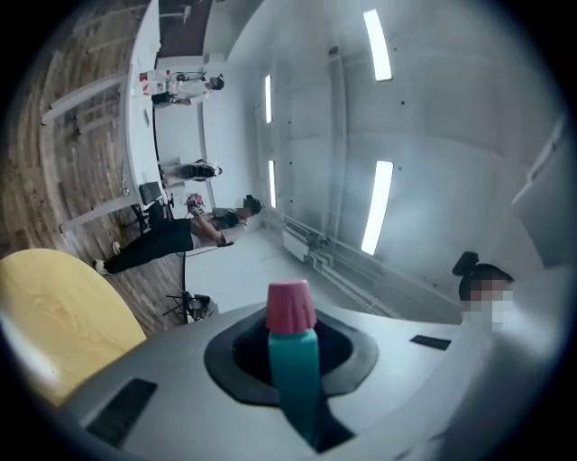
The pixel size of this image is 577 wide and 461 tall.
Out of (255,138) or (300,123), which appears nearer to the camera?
(300,123)

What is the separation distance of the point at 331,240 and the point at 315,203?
105.6cm

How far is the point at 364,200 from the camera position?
2500mm

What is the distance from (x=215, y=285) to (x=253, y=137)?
476.4cm

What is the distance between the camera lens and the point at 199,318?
72.82 inches

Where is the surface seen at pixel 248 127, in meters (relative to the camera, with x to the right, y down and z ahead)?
(-1.352, -3.424, 3.887)

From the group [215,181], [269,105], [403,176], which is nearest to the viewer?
[403,176]

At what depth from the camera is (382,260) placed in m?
2.528

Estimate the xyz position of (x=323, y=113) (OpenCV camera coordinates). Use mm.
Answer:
(763, -2524, 2424)

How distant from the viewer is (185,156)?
318.4cm

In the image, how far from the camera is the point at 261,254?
4139mm

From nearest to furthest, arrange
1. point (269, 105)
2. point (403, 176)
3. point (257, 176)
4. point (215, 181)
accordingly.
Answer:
point (403, 176), point (269, 105), point (215, 181), point (257, 176)

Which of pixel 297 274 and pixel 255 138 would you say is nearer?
pixel 297 274

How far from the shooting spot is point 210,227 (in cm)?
129.8

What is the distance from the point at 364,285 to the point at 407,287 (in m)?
0.933

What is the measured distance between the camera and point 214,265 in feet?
12.031

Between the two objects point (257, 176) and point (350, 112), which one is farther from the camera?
point (257, 176)

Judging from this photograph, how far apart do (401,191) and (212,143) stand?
4992 mm

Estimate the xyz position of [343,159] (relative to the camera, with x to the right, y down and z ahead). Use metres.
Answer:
(1.077, -1.336, 2.376)

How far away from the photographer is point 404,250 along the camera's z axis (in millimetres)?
2135

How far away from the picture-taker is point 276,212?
14.880ft

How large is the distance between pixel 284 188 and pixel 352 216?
7.218 feet

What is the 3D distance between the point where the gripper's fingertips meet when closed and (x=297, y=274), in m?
3.466

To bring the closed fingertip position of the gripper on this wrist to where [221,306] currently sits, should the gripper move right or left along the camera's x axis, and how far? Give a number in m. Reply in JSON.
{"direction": "left", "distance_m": 1.444}

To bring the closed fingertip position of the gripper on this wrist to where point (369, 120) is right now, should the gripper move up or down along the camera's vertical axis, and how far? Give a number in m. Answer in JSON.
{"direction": "up", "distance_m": 2.036}

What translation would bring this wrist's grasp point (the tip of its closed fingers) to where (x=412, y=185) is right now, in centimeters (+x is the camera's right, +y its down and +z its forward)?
(206.3, -78.0, 164.3)

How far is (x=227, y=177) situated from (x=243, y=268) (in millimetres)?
2980
